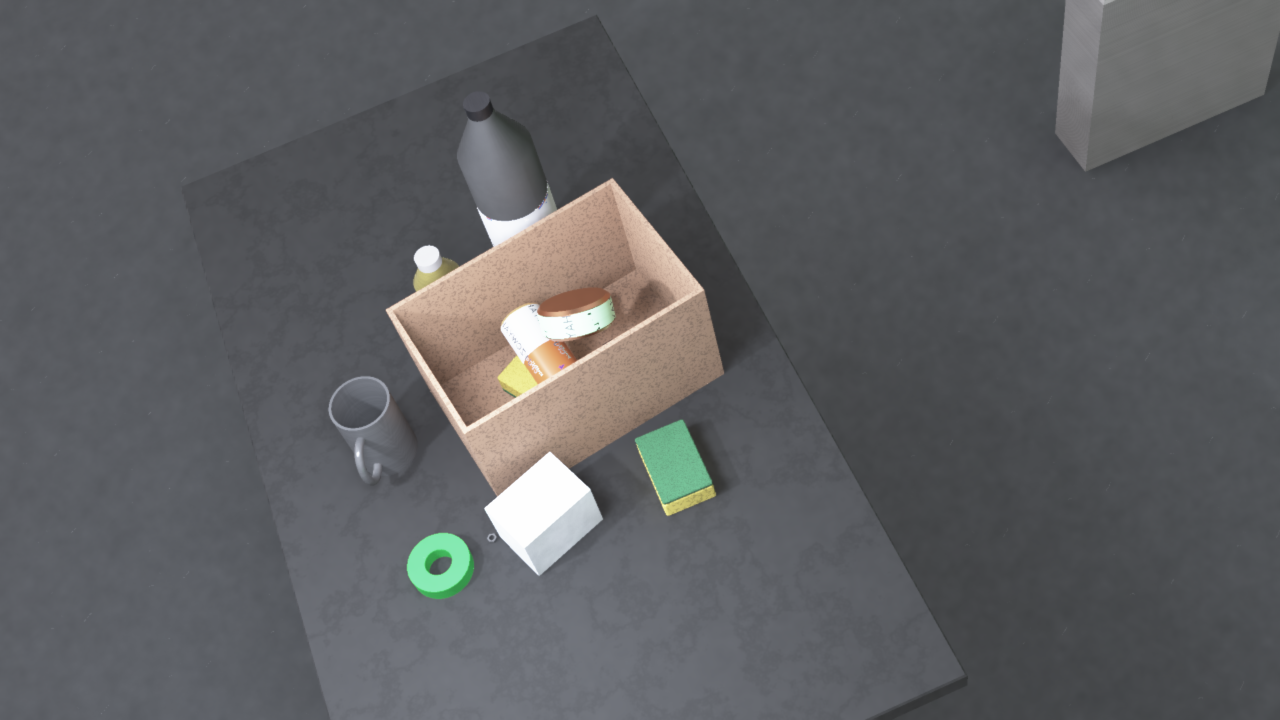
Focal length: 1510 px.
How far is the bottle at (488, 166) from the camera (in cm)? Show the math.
Physical span ≈ 8.5 cm
Edge pixels: (464, 177), (534, 148)
Apparent span = √((534 − 464)² + (177 − 148)²) = 76 px
Depth = focal length × physical span ÷ apparent span = 1510 × 8.5 ÷ 76 = 168.9 cm
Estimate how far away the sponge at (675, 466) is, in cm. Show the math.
Physical span ≈ 9.6 cm
Edge pixels: (659, 429), (692, 505)
Apparent span = √((692 − 659)² + (505 − 429)²) = 83 px
Depth = focal length × physical span ÷ apparent span = 1510 × 9.6 ÷ 83 = 174.7 cm
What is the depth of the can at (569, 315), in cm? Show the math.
Physical span ≈ 8.2 cm
Edge pixels: (540, 323), (612, 305)
Apparent span = √((612 − 540)² + (323 − 305)²) = 74 px
Depth = focal length × physical span ÷ apparent span = 1510 × 8.2 ÷ 74 = 167.3 cm
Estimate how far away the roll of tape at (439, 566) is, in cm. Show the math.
Physical span ≈ 7.1 cm
Edge pixels: (418, 589), (463, 543)
Apparent span = √((463 − 418)² + (589 − 543)²) = 64 px
Depth = focal length × physical span ÷ apparent span = 1510 × 7.1 ÷ 64 = 167.5 cm
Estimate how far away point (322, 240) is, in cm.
199.0
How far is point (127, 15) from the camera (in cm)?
336.1
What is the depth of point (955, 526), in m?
2.35
